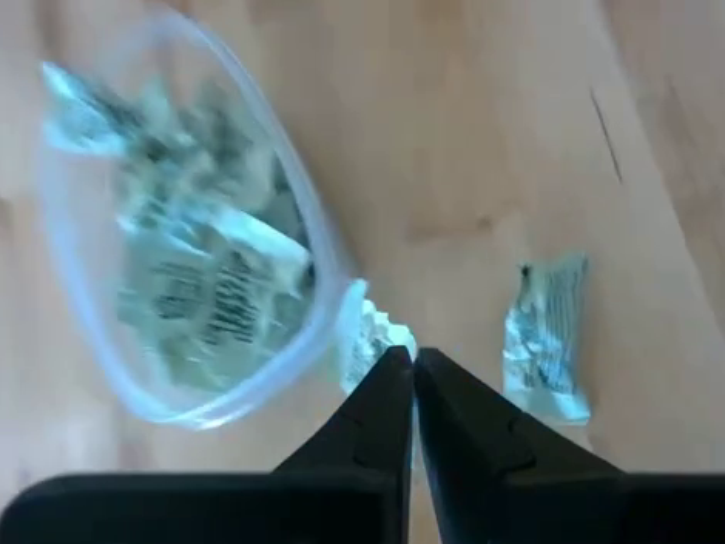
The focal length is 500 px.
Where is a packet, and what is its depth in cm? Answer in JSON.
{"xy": [543, 392], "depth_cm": 16.3}
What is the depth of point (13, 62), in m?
0.278
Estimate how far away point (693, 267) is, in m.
0.155
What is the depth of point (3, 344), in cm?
25.5
